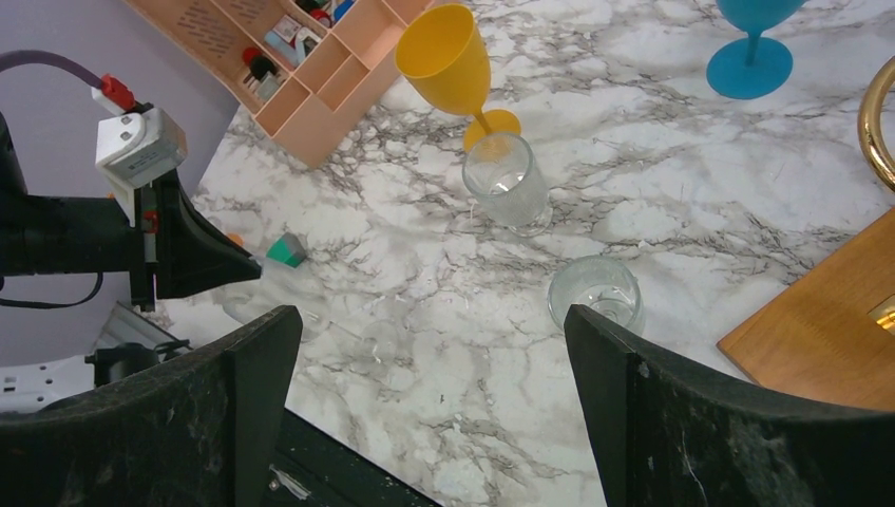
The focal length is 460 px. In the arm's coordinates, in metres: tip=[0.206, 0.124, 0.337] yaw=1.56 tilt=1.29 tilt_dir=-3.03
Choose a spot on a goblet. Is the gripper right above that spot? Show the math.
Goblet: pixel (433, 36)
Spot straight below the gripper: (589, 399)
Offset right in the image ≈ -0.088 m
Offset up in the image ≈ 0.341 m
Image right, in the arm's axes = (cos(yaw), sin(yaw)) = (cos(1.56), sin(1.56)) = (0.011, 1.000)
Image up, in the arm's axes = (-sin(yaw), cos(yaw)) = (-1.000, 0.011)
Move = offset right · image right + offset up · image up = -0.088 · (0.011, 1.000) + 0.341 · (-1.000, 0.011) = (-0.342, -0.084) m
Goal = tip + move = (0.206, 0.124) + (-0.342, -0.084) = (-0.136, 0.040) m
Length of the move = √((-0.342)² + (-0.084)²) = 0.352 m
Lined up (within 0.02 m)? 0.352 ≥ 0.02, so no
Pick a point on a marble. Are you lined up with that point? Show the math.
Marble: pixel (716, 189)
Spot straight below the gripper: (589, 399)
Offset right in the image ≈ 0.144 m
Offset up in the image ≈ 0.188 m
Image right, in the arm's axes = (cos(yaw), sin(yaw)) = (cos(1.56), sin(1.56)) = (0.011, 1.000)
Image up, in the arm's axes = (-sin(yaw), cos(yaw)) = (-1.000, 0.011)
Move = offset right · image right + offset up · image up = 0.144 · (0.011, 1.000) + 0.188 · (-1.000, 0.011) = (-0.186, 0.146) m
Goal = tip + move = (0.206, 0.124) + (-0.186, 0.146) = (0.020, 0.270) m
Length of the move = √((-0.186)² + 0.146²) = 0.236 m
Lined up (within 0.02 m)? 0.236 ≥ 0.02, so no
